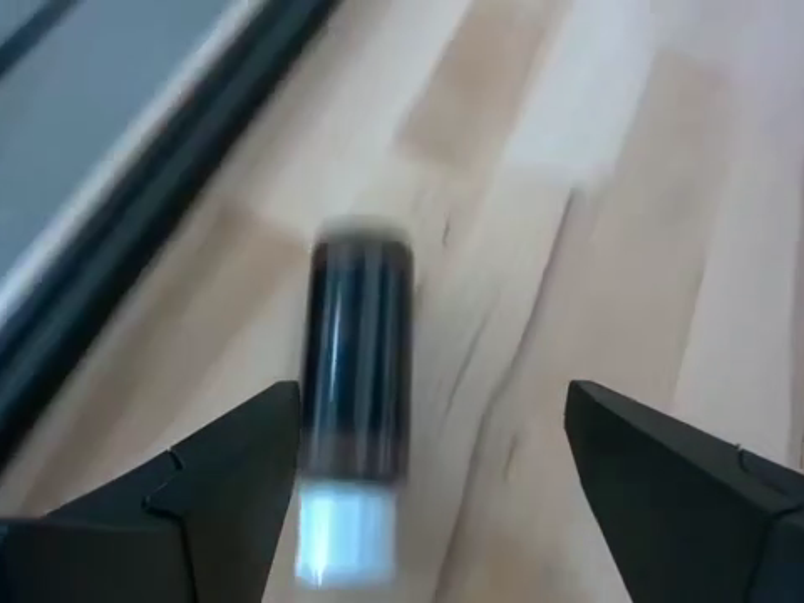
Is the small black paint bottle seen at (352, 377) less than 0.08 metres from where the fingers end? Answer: Yes.
